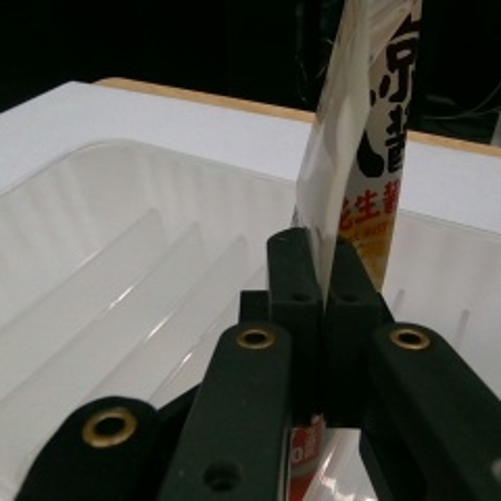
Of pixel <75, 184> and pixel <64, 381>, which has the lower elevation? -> Pixel <64, 381>
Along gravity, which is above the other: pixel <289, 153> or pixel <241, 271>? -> Pixel <241, 271>
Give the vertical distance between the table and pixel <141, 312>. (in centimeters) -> 4.3 cm
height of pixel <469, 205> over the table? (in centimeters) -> 0.0 cm
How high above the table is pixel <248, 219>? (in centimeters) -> 7.1 cm
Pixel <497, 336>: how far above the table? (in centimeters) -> 5.3 cm
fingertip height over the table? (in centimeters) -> 11.7 cm
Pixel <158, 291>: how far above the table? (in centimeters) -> 4.6 cm
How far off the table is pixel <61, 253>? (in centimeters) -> 5.3 cm
